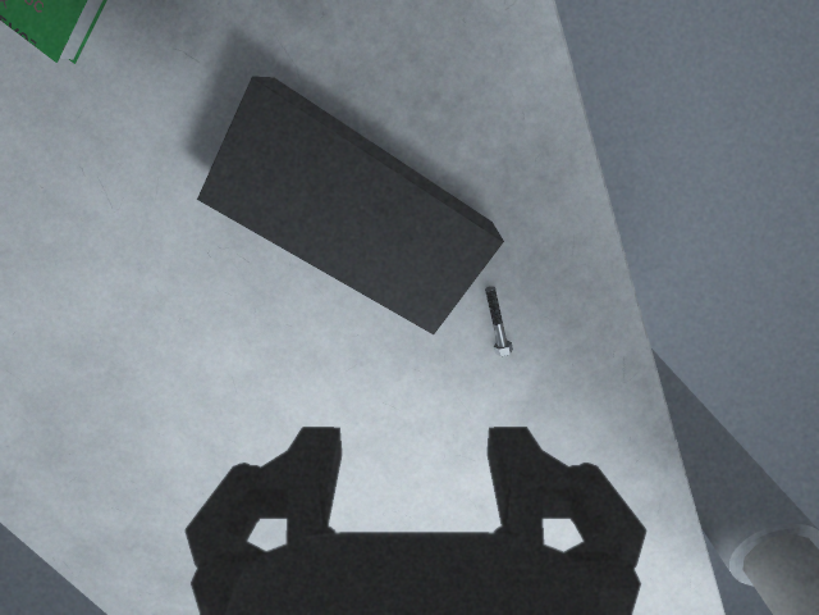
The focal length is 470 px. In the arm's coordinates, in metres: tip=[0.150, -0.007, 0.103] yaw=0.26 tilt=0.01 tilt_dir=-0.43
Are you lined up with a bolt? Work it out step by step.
Bolt: pixel (498, 326)
Going straight down, the gripper lands at: (411, 251)
Error right in the image ≈ 0.066 m
Error up in the image ≈ -0.072 m
Image right, in the arm's axes = (cos(yaw), sin(yaw)) = (cos(0.26), sin(0.26)) = (0.966, 0.257)
Image up, in the arm's axes = (-sin(yaw), cos(yaw)) = (-0.257, 0.966)
Move = error right × image right + error up × image up = 0.066 × (0.966, 0.257) + (-0.072) × (-0.257, 0.966) = (0.082, -0.053) m
Goal = tip + move = (0.150, -0.007) + (0.082, -0.053) = (0.232, -0.060) m
Distance to move = √(0.082² + (-0.053)²) = 0.098 m
Lined up (within 0.02 m)? 0.098 ≥ 0.02, so no
